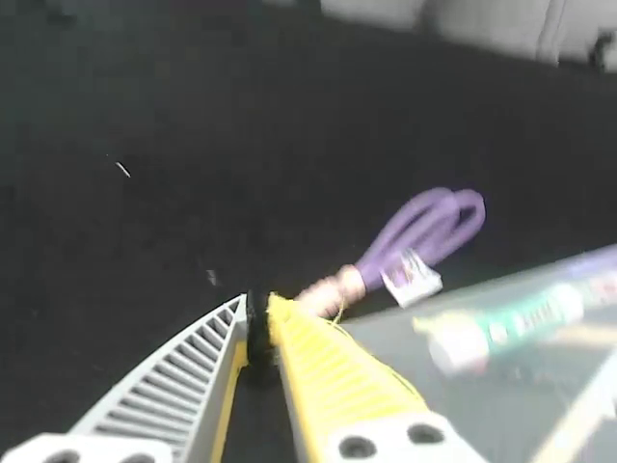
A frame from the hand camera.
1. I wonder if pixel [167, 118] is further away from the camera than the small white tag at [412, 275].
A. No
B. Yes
B. Yes
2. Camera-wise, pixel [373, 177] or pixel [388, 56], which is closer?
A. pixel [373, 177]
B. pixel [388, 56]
A. pixel [373, 177]
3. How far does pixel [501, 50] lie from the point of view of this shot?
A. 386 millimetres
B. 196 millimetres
A. 386 millimetres
